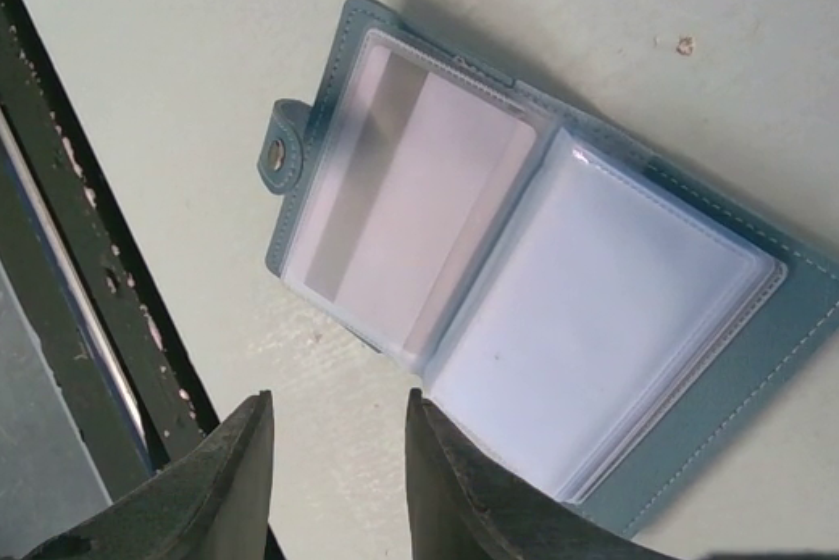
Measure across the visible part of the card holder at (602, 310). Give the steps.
Physical span: about 15.9 cm
Edge pixels: (271, 121), (751, 414)
Span in the image = sqrt((751 - 271)^2 + (414 - 121)^2) = 562 px
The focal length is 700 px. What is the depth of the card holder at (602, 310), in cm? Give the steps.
Depth = focal length * physical span / span in the image = 700 * 15.9 / 562 = 19.8 cm
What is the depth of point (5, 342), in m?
0.465
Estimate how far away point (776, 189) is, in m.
0.166
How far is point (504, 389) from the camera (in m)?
0.215
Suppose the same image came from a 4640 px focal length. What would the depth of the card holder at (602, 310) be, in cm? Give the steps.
Depth = focal length * physical span / span in the image = 4640 * 15.9 / 562 = 131.3 cm
